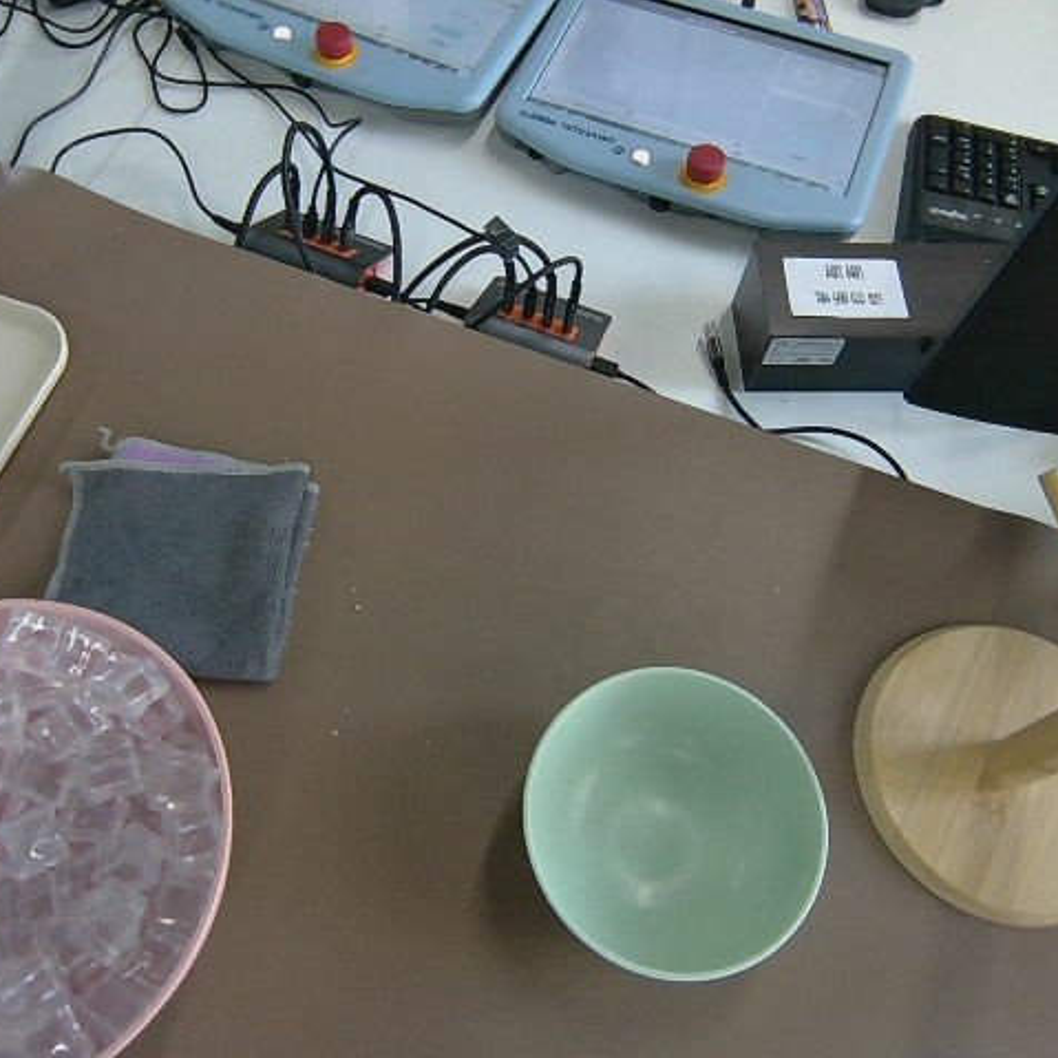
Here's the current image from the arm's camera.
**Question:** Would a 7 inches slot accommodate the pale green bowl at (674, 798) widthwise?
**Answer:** yes

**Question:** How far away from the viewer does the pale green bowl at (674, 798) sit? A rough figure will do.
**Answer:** approximately 19 inches

